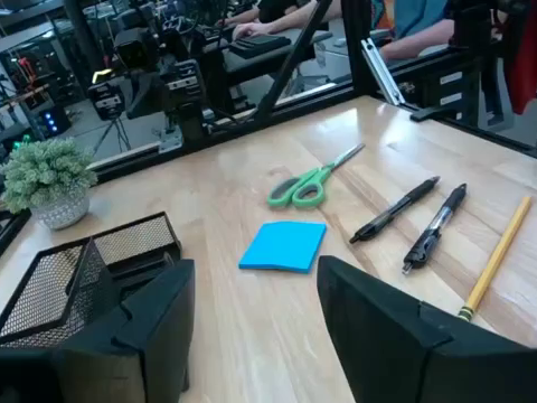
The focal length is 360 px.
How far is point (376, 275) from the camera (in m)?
0.31
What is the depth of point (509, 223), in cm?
31.5
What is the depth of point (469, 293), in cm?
26.9
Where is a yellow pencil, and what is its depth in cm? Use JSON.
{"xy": [478, 292], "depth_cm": 26.2}
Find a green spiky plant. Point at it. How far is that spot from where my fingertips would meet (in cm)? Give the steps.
Where the fingertips would meet: pixel (254, 268), depth ≈ 11.0 cm
Green spiky plant: pixel (45, 172), depth ≈ 55.5 cm
Forward = object depth − fingertip depth = 55.5 − 11.0 = 44.5 cm
Right of the fingertips ≈ -28.0 cm
Down from the fingertips ≈ -6.9 cm
Total distance = √(forward² + right² + down²) = √(44.5² + (-28.0)² + (-6.9)²) = 53.0 cm
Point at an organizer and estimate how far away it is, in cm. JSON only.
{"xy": [82, 275], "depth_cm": 27.2}
